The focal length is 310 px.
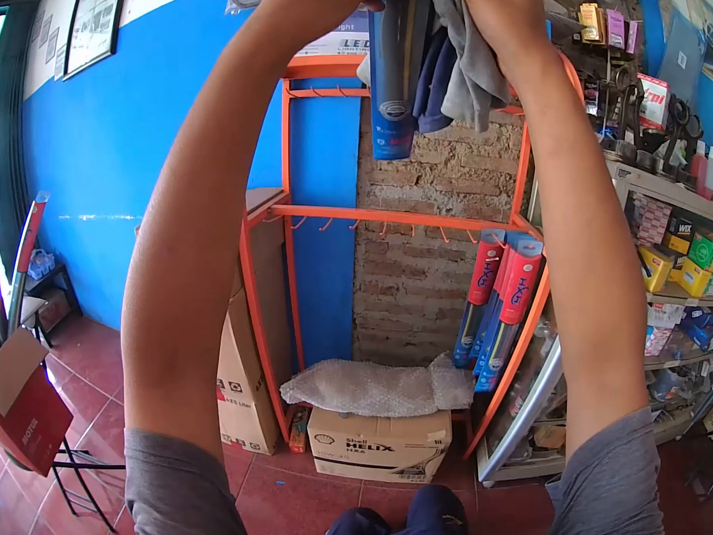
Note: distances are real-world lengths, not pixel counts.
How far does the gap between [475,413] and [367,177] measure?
0.98 metres

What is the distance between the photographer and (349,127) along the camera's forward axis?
77.4cm

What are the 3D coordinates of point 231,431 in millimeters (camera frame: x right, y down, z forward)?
(-468, 603, 944)

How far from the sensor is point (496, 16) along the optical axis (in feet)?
0.47

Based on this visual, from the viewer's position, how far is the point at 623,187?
1.141ft

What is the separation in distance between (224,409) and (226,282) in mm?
882

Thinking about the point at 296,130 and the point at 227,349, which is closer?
the point at 227,349

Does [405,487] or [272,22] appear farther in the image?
[405,487]

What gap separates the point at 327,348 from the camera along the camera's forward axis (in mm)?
1140

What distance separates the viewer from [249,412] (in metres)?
0.85

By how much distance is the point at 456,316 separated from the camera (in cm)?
103.4

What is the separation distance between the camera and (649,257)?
0.46m

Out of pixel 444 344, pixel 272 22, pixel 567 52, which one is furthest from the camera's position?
pixel 444 344

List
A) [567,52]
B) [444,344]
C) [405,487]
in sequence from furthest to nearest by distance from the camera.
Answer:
[444,344], [405,487], [567,52]

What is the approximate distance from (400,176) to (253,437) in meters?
1.00

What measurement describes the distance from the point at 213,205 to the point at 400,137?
0.36 metres

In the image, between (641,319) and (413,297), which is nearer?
(641,319)

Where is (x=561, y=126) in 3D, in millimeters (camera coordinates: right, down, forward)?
(143, -99, 162)

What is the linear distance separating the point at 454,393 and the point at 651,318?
2.075ft

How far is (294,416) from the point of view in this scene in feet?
3.57

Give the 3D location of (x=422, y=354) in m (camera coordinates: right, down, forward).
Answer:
(0.253, 0.338, 1.135)

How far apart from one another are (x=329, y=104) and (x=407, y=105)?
1.562 ft

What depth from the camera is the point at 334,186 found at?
0.86 m
